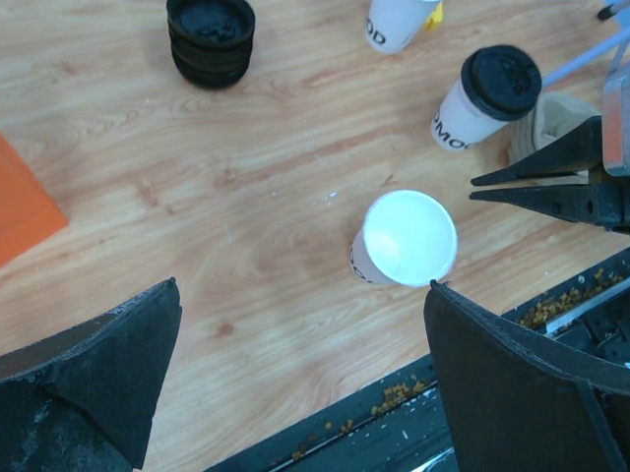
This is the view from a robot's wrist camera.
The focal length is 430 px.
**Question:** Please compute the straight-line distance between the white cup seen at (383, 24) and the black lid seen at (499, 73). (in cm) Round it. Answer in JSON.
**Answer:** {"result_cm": 17}

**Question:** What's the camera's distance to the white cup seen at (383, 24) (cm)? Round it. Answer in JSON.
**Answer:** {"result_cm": 53}

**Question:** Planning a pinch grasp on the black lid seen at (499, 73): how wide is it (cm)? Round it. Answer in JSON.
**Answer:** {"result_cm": 8}

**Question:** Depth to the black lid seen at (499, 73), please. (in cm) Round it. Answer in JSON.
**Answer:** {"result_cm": 45}

